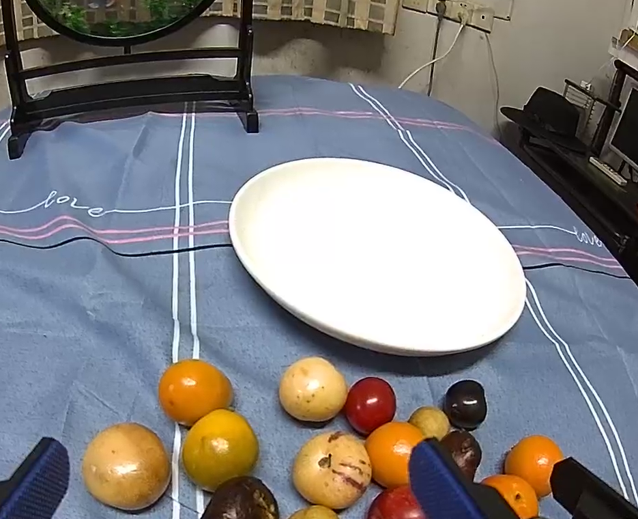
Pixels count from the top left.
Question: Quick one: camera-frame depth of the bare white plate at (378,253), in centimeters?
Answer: 37 centimeters

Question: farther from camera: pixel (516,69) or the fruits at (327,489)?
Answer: Pixel (516,69)

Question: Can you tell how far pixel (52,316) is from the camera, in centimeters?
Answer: 25 centimeters

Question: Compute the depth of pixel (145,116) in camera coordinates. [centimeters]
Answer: 56 centimeters

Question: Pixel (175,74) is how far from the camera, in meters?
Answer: 1.12 meters

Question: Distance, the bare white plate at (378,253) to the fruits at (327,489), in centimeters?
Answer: 23 centimeters

